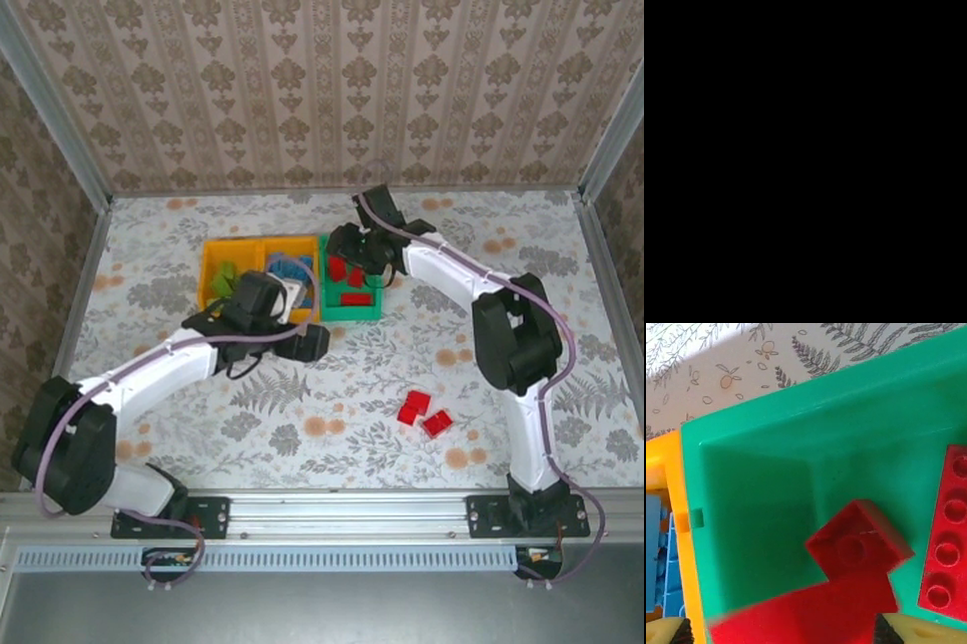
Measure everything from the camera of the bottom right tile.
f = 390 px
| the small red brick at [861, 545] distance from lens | 0.16 m |
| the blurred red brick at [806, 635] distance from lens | 0.10 m |
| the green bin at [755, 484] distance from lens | 0.15 m |
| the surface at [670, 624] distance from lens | 0.08 m |
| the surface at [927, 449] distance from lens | 0.17 m |
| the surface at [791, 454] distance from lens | 0.17 m |
